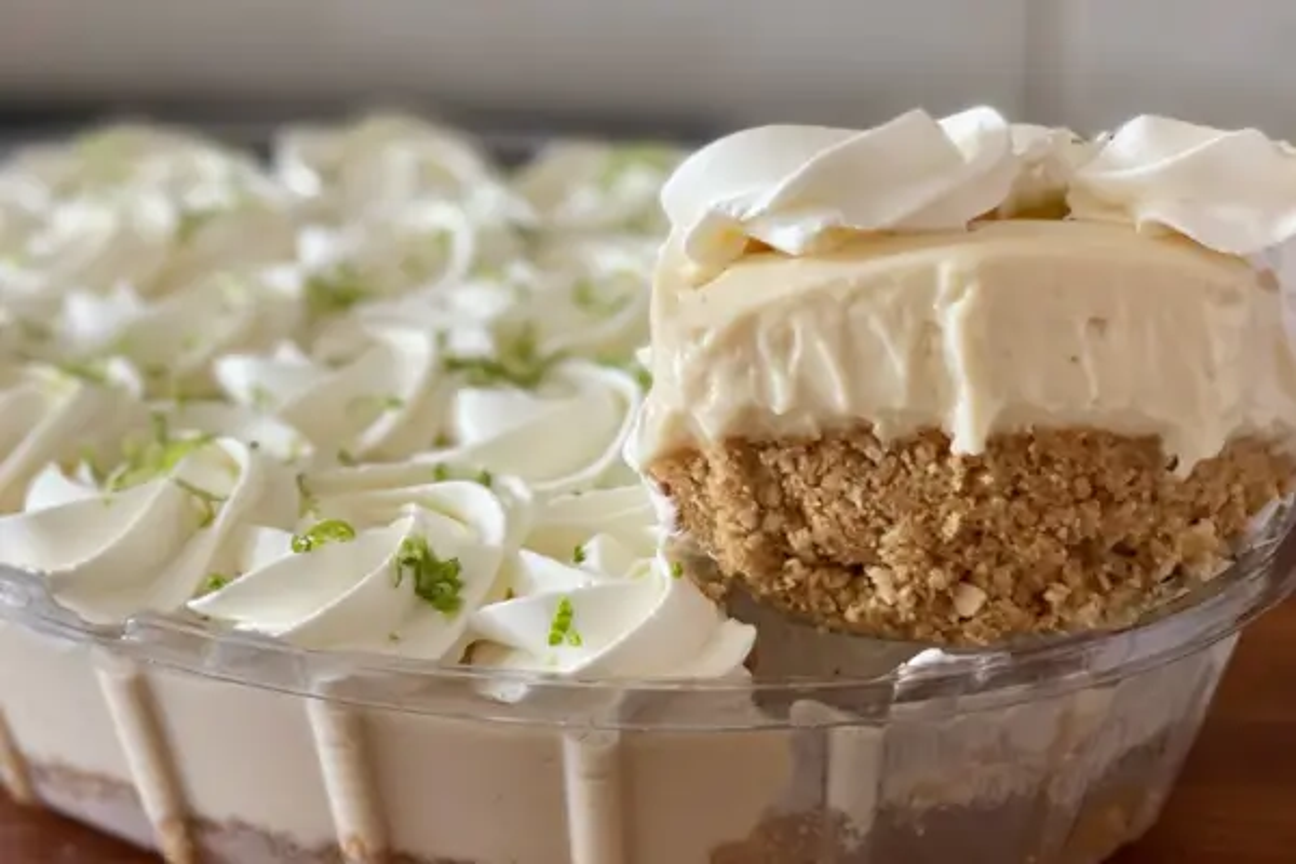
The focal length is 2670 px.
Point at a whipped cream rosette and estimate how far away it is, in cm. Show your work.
Pixel: (839, 182)
Endpoints: (666, 208), (1016, 160)
Size in pixels = √((1016 − 666)² + (208 − 160)²) = 353 px
Actual size ≈ 4.0 cm
Depth = focal length × actual size / size in pixels = 2670 × 4.0 / 353 = 30.3 cm
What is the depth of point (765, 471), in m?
0.30
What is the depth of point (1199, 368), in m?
0.29
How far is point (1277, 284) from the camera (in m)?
0.30
